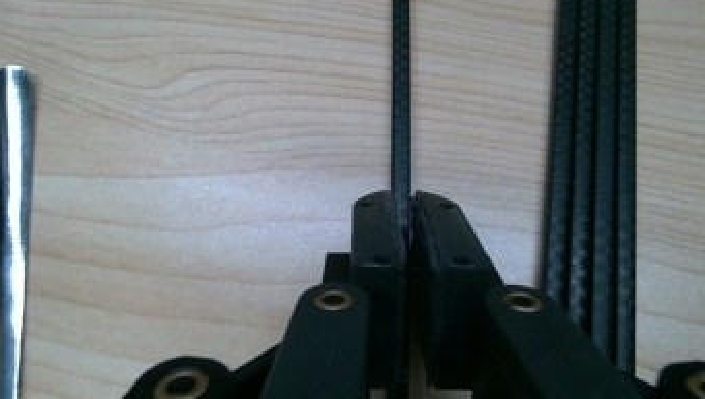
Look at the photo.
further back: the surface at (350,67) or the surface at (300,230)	surface at (350,67)
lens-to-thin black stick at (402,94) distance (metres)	0.136
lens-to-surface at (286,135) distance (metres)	0.132
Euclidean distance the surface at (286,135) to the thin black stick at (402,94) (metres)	0.037
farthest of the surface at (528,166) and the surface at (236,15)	surface at (236,15)
